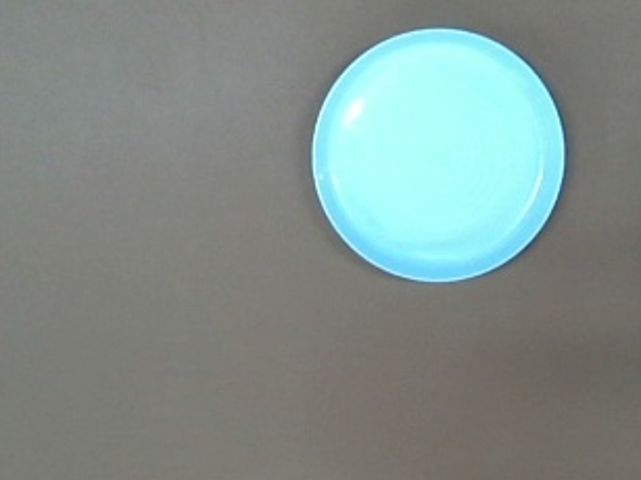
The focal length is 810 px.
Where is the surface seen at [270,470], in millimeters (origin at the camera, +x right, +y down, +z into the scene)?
(-39, 186, 658)

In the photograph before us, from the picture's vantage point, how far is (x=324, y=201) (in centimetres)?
60.9

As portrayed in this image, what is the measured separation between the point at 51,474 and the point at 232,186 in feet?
0.92

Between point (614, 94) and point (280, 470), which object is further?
point (280, 470)

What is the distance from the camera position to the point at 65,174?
25.59 inches

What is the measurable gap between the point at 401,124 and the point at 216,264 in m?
0.18

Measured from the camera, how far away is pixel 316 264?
63.4 cm

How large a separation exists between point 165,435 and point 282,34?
330mm

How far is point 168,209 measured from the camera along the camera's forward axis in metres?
0.64

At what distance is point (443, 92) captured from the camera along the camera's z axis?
60.1 cm

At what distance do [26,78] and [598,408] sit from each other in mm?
512

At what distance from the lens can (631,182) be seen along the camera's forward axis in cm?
59.6

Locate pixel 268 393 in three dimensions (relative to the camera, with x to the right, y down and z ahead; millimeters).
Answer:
(-40, 122, 650)

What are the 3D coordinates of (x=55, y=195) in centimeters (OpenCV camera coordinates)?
(-20.4, -3.5, 65.3)

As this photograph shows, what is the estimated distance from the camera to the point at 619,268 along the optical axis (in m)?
0.60

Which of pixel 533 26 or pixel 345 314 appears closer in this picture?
pixel 533 26

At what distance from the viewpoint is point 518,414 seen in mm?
627

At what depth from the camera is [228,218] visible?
638 millimetres

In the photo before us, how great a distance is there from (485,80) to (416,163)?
0.264ft

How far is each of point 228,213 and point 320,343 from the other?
0.406 feet

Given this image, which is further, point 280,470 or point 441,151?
point 280,470
